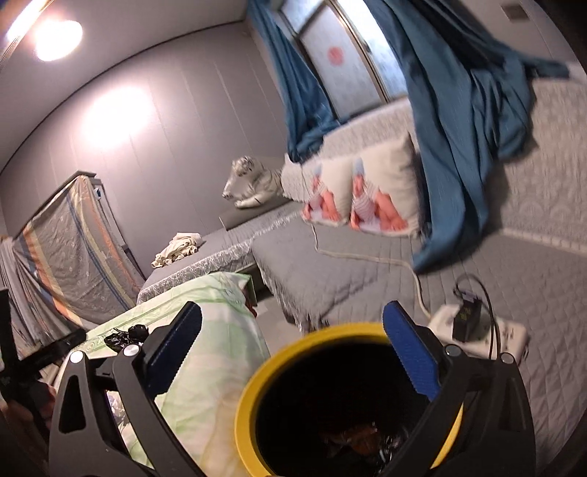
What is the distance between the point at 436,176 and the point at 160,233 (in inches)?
95.14

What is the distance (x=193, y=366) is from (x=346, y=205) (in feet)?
3.212

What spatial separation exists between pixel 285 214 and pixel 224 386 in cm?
151.4

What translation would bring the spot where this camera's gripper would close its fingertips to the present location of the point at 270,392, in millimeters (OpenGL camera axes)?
(-33, -176, -129)

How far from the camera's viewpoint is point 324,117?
5.435 feet

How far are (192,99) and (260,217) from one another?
5.161 ft

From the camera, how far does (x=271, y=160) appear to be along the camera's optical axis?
2.244 m

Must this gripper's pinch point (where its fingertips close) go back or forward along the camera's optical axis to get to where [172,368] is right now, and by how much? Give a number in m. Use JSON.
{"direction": "back", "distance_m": 0.057}

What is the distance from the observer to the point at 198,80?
1.928 m

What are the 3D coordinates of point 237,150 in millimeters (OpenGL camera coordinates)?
(-605, 947, -2249)

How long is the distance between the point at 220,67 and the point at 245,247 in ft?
7.172

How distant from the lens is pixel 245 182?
213.0 cm

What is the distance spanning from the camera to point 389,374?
0.263 metres

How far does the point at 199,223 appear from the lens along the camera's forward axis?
7.355 feet

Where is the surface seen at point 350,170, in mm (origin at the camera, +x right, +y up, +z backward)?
(287, 344, -1080)

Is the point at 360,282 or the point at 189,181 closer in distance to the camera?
the point at 360,282

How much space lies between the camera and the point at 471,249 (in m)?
0.495

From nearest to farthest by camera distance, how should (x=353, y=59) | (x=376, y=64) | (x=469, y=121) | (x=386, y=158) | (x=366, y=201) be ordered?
(x=469, y=121), (x=386, y=158), (x=366, y=201), (x=376, y=64), (x=353, y=59)

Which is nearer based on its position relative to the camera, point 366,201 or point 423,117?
point 423,117

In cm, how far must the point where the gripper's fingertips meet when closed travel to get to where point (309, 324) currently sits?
52.0

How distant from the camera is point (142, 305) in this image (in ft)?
2.112

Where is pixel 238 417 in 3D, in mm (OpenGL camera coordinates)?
(-68, -222, -208)

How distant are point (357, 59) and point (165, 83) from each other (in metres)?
2.055

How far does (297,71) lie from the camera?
158.2 centimetres

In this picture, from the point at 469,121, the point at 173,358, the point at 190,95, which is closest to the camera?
the point at 173,358

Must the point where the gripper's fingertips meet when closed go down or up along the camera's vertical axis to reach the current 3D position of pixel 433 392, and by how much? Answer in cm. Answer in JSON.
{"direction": "down", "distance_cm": 1.8}
